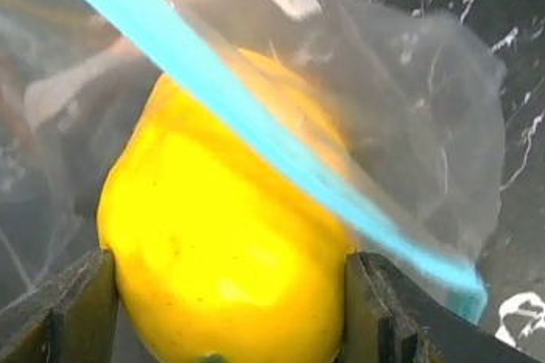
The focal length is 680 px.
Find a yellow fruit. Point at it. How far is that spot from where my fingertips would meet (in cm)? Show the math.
Where the fingertips would meet: pixel (232, 265), depth ≈ 14.9 cm
Yellow fruit: pixel (229, 250), depth ≈ 13.2 cm
Ahead = object depth − fingertip depth = 13.2 − 14.9 = -1.7 cm
Right of the fingertips ≈ 0.0 cm
Down from the fingertips ≈ -0.5 cm
Distance = √(ahead² + right² + down²) = √((-1.7)² + 0.0² + (-0.5)²) = 1.8 cm
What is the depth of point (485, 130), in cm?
34.5
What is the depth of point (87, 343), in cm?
12.1
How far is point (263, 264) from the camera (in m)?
0.13
